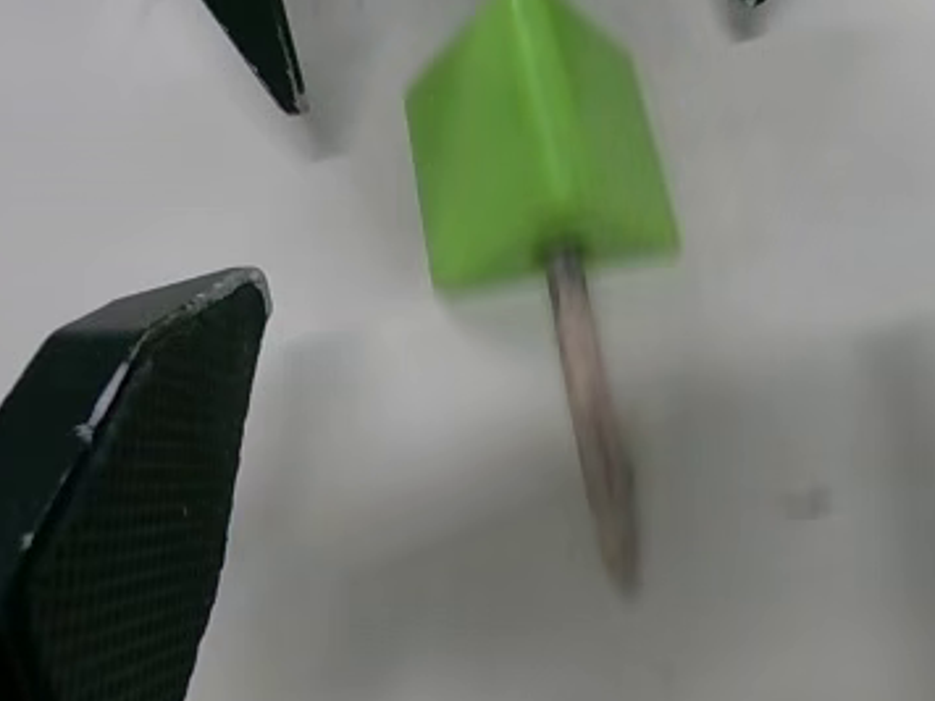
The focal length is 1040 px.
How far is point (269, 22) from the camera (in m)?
0.12
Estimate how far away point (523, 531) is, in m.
0.12
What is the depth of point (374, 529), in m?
0.12
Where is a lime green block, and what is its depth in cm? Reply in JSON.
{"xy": [526, 114], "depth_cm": 11.4}
